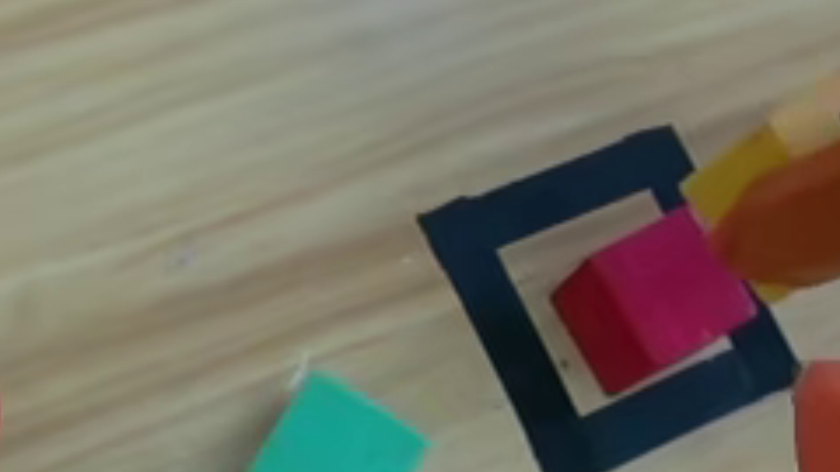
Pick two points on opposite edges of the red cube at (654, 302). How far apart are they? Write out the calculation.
Physical span: about 4.0 cm
Endpoints: (619, 240), (684, 356)
Apparent span = sqrt((684 - 619)^2 + (356 - 240)^2) = 133 px
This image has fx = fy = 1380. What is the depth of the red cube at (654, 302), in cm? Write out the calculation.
Distance from the camera = focal length * physical span / apparent span = 1380 * 4.0 / 133 = 41.5 cm
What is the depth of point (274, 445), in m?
0.389
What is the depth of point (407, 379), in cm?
44.5
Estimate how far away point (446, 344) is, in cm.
45.0
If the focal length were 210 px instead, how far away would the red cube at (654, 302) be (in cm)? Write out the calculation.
Distance from the camera = focal length * physical span / apparent span = 210 * 4.0 / 133 = 6.3 cm
